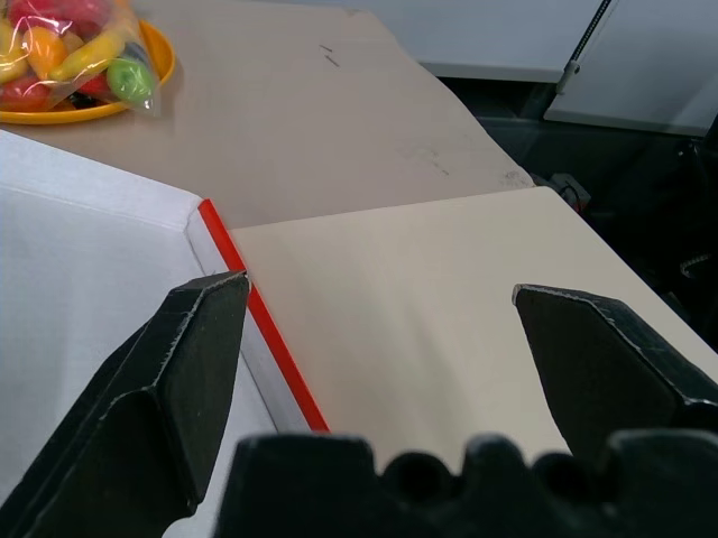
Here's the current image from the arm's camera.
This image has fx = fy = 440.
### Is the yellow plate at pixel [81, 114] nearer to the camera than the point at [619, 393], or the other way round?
The point at [619, 393].

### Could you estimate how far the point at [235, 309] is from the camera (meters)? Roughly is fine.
0.09 m.

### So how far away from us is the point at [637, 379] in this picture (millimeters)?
64 mm.

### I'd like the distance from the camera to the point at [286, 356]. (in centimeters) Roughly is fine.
20 cm.

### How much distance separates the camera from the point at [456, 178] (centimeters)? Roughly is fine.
40 cm.

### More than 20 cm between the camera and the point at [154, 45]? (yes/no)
Yes.

